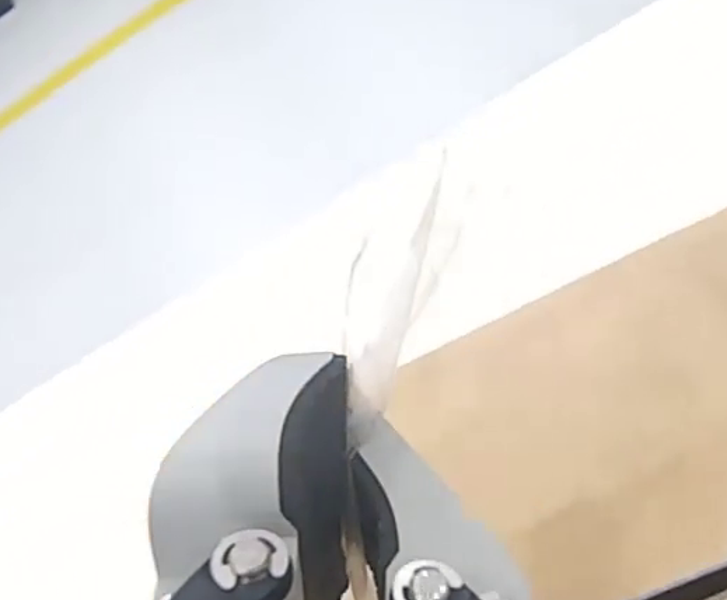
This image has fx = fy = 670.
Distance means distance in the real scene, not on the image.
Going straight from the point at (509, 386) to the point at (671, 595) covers 9.2 centimetres.
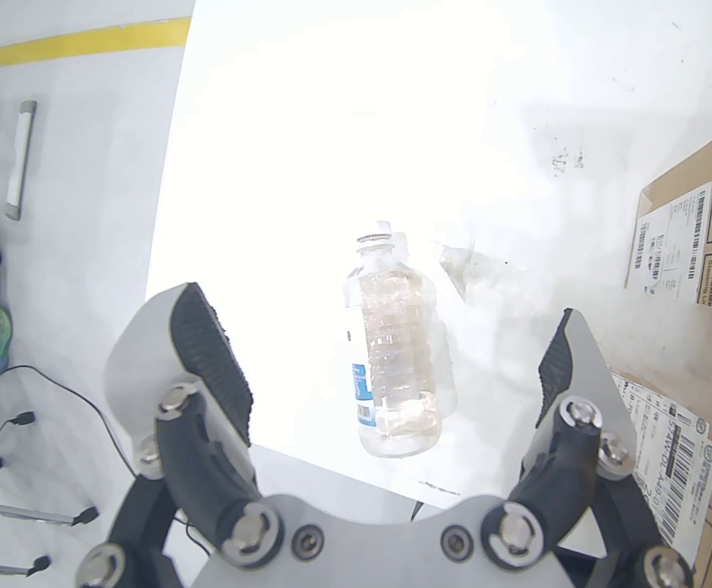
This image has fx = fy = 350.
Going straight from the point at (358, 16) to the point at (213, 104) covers 17.7 centimetres.
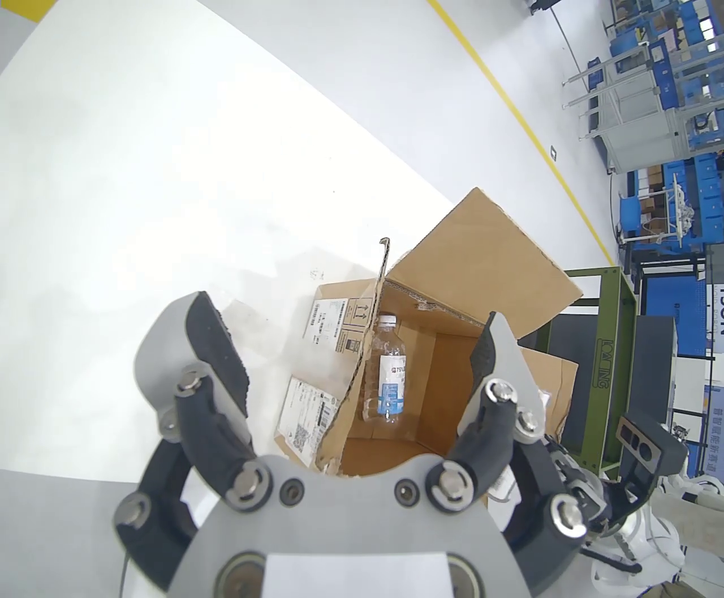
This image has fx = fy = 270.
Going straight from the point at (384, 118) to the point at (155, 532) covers 160.7 centimetres.
